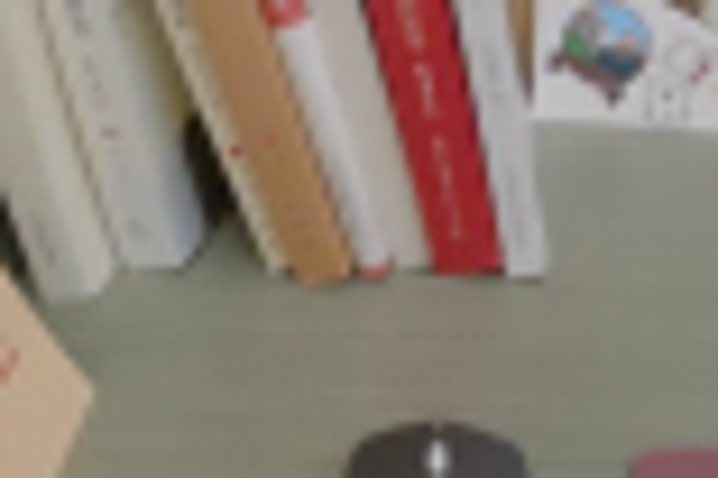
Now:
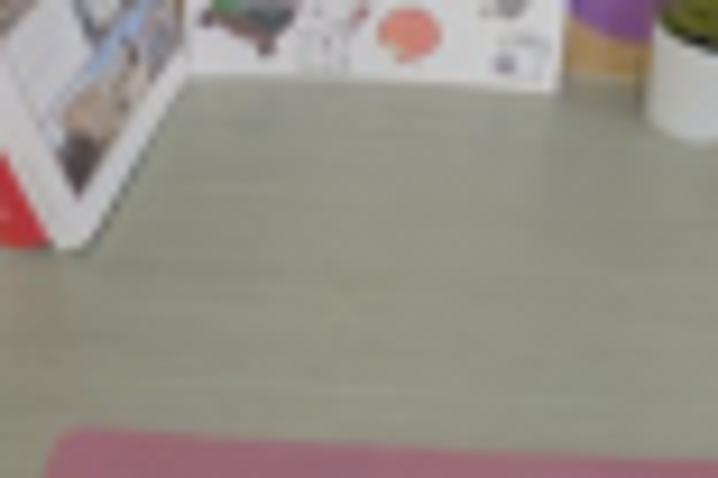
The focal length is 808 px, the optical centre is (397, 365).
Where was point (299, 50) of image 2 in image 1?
[644, 99]
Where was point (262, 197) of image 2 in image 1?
[685, 232]
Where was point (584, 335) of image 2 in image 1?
out of view
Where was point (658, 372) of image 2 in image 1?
out of view
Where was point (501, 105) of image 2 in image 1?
out of view
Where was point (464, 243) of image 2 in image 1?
out of view
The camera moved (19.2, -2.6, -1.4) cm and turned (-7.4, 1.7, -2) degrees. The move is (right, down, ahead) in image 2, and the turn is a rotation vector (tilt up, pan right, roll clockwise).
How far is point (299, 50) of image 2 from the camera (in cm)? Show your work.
In image 1: (644, 99)
Lens distortion: too large to triangulate
Estimated depth ≈ 43.0 cm
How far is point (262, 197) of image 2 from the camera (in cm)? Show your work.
In image 1: (685, 232)
Lens distortion: too large to triangulate
Estimated depth ≈ 37.0 cm
